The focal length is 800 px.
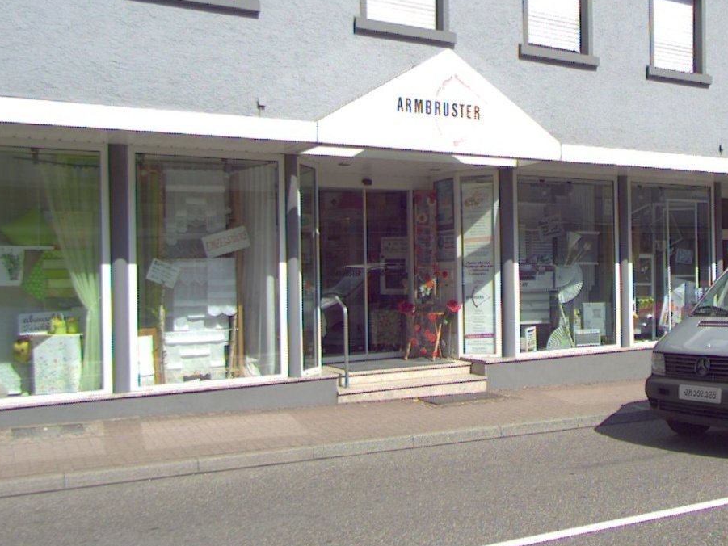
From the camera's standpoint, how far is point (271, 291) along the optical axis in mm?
9248

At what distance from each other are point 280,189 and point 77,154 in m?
2.16

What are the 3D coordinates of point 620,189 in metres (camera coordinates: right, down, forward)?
(3.75, -1.18, 11.26)

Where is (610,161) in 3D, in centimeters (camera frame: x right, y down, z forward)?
(354, -153, 1109)

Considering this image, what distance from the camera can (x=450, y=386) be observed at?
9.72 metres

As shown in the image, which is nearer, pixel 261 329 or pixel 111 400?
pixel 111 400

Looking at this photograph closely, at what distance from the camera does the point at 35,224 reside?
8443 millimetres

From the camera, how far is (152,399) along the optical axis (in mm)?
8402

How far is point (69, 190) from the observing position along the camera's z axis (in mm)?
8490

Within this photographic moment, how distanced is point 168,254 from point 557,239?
5.74 m

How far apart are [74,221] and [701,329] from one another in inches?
248

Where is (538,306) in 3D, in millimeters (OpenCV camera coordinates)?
(2604, 473, 11600)

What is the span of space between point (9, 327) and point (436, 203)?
17.9ft

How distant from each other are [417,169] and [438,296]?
176cm

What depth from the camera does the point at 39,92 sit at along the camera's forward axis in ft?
25.5

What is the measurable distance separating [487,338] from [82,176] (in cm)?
527

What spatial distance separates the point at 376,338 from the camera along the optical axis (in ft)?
40.1

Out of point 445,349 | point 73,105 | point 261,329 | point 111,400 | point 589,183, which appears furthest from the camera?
point 589,183

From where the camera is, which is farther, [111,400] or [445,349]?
[445,349]

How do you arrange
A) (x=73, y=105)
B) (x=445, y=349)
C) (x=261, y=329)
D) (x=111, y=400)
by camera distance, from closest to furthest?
(x=73, y=105) < (x=111, y=400) < (x=261, y=329) < (x=445, y=349)

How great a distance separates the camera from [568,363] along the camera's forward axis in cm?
1073

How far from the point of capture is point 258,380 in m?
8.88
